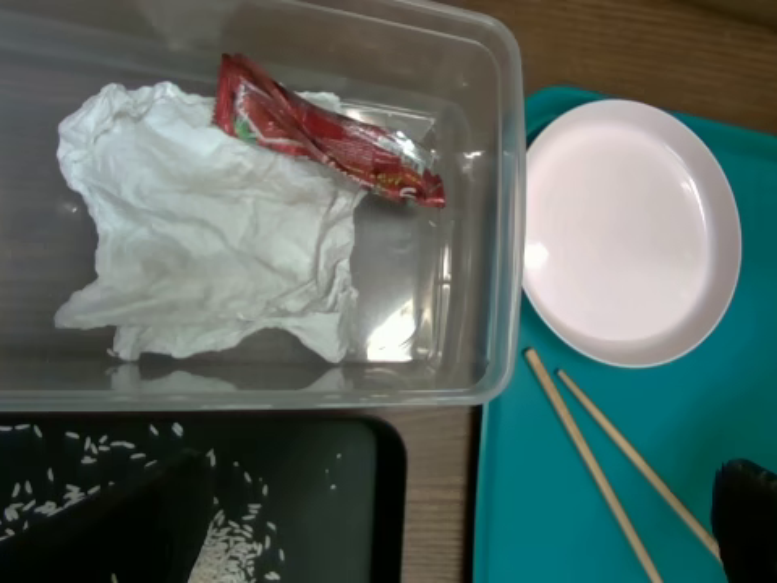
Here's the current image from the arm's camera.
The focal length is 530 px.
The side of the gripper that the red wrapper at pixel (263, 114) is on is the left.
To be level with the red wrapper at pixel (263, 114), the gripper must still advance 0.225 metres.
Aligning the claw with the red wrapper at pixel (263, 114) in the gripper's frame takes 0.109 metres left and 0.035 metres up.
